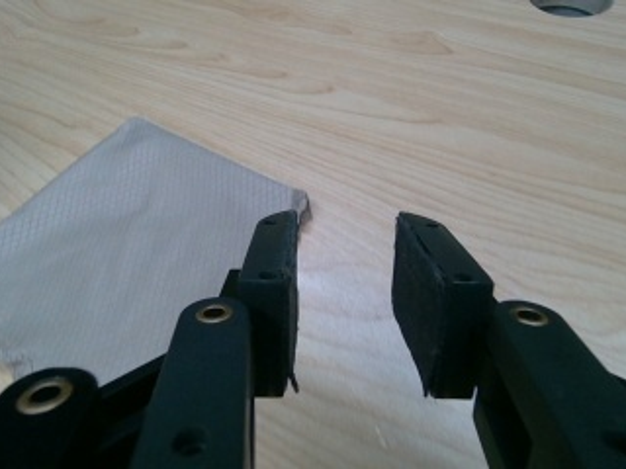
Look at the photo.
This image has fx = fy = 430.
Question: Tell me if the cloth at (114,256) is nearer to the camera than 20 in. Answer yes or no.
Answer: Yes.

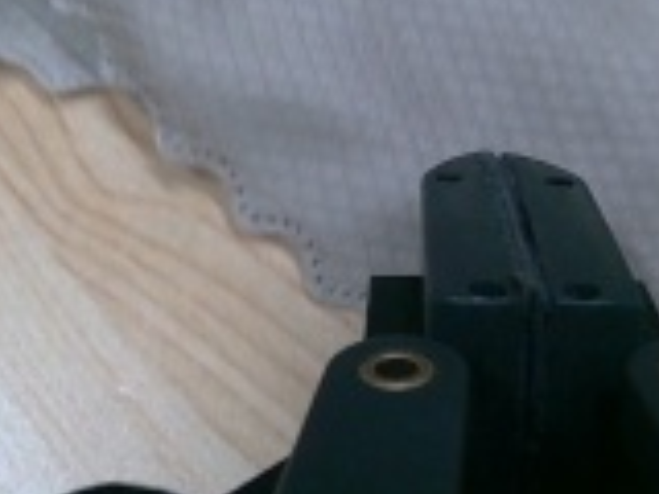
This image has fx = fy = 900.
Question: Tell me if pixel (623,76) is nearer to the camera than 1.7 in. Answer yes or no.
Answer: No.

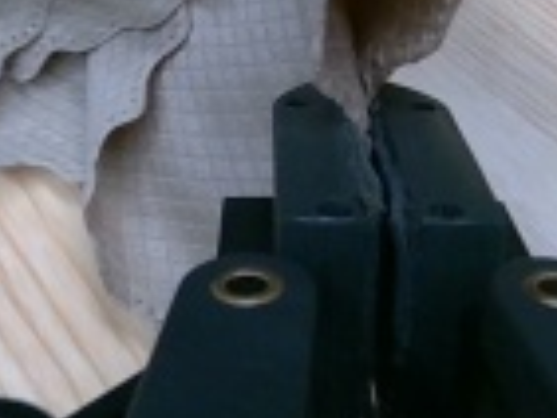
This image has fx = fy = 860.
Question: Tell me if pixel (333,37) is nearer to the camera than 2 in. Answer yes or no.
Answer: No.

